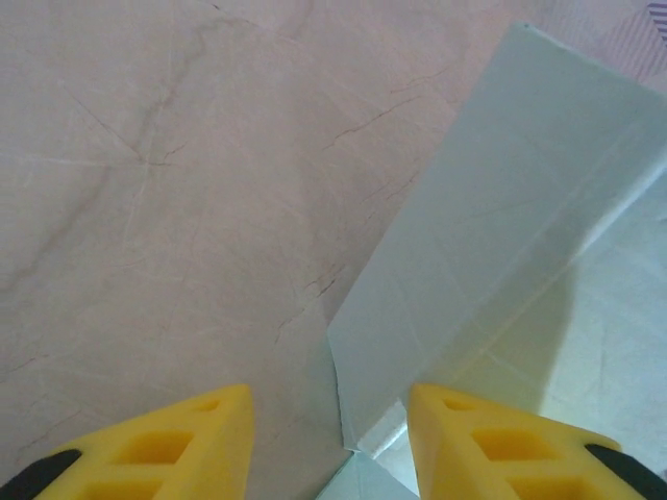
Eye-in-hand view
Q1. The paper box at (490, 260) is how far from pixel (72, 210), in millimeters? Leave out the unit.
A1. 103

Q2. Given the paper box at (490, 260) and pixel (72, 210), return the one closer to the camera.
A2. paper box at (490, 260)

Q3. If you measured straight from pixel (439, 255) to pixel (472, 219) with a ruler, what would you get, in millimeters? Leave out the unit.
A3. 12

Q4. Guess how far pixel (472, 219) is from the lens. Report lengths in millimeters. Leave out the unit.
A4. 86

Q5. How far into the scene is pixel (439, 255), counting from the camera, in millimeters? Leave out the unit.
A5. 93

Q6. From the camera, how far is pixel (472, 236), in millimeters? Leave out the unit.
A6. 85

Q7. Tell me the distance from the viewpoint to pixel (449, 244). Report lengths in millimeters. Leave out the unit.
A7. 91

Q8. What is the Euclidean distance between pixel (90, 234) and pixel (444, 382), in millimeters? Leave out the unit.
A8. 96

